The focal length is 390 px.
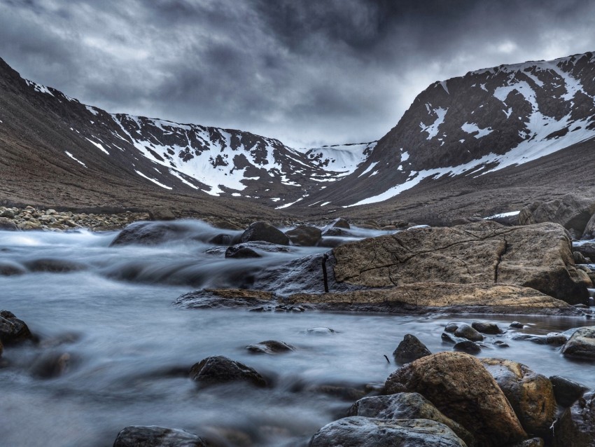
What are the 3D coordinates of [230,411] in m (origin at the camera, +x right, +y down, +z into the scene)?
(-0.58, 1.63, 3.38)

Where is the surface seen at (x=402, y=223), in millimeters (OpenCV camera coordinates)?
(8316, 28, 30812)

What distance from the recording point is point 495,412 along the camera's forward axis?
2.71m

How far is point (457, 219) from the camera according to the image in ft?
88.2

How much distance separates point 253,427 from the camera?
126 inches

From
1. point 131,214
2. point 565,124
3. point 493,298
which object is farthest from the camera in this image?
point 565,124

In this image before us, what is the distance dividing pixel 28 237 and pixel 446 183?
7411cm

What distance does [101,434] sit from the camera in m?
3.08

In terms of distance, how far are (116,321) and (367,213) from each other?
183 ft

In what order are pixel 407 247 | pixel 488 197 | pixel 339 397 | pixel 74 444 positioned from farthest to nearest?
1. pixel 488 197
2. pixel 407 247
3. pixel 339 397
4. pixel 74 444

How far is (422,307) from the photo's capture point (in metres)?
6.62

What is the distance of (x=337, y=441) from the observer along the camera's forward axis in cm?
231

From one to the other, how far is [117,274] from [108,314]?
13.1 feet

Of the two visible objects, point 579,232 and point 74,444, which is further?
point 579,232

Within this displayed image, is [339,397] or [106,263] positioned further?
[106,263]

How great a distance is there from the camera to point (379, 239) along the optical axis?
332 inches

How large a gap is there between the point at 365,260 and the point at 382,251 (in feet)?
1.38

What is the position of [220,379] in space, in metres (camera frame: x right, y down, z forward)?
(-0.76, 1.54, 3.86)

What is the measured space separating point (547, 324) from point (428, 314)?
1.63 metres

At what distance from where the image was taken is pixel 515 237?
7785 millimetres

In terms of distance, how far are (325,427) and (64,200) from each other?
1431 inches

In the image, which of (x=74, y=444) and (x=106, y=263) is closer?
(x=74, y=444)

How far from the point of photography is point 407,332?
5.55 m
